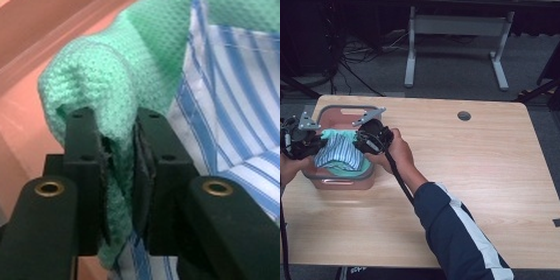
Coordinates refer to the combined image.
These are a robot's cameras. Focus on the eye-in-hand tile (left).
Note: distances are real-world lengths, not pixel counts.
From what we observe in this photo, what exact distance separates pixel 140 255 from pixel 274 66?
0.076m

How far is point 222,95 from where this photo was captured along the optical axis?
11.7cm

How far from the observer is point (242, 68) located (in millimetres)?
118

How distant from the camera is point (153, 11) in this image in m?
0.135

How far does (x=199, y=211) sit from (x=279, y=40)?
0.255ft

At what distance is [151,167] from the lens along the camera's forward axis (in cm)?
8.1

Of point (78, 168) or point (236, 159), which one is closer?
point (78, 168)

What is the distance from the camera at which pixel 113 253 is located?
101 mm

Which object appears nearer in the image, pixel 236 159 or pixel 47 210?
pixel 47 210

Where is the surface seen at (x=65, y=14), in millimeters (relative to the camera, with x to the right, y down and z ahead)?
(-62, -104, 276)

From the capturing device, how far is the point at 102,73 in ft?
0.318

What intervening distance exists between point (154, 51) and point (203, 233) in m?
0.086

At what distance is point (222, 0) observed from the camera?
0.121 metres

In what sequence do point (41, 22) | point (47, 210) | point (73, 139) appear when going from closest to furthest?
point (47, 210) < point (73, 139) < point (41, 22)

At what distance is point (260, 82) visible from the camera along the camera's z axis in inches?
4.70

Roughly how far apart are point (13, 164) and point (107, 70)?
151mm

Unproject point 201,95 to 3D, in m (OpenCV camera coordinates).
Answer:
(0.019, -0.014, 0.111)
